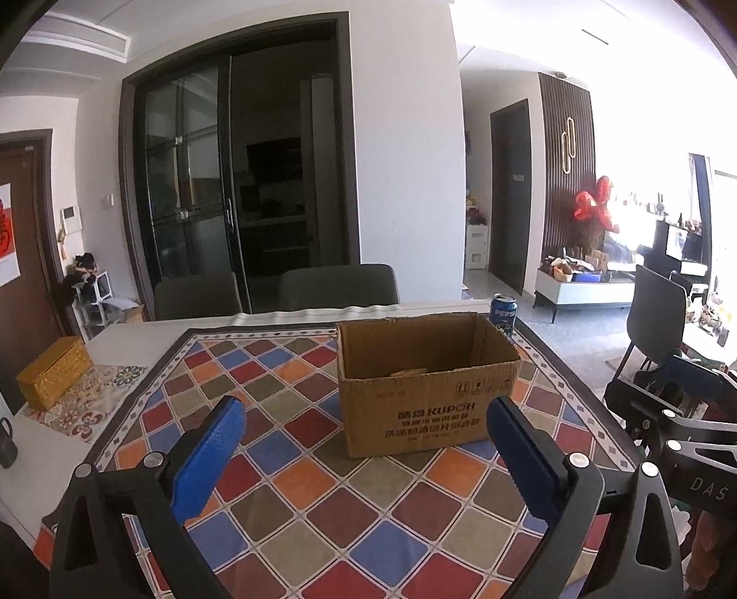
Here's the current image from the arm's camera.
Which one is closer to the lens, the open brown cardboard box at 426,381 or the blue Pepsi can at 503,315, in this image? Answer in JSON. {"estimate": "open brown cardboard box"}
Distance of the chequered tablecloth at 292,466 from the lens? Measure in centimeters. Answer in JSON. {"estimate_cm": 35.7}
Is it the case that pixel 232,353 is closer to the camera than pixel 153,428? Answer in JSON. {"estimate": false}
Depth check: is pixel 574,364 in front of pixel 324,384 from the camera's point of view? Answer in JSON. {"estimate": false}
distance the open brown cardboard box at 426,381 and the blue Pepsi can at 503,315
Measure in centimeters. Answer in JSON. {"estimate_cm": 37.5}
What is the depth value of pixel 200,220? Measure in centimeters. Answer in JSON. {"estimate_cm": 159.1}
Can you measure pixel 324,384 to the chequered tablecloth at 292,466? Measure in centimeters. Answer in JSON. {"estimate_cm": 20.0}
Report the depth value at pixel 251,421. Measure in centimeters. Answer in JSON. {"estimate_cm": 44.2}
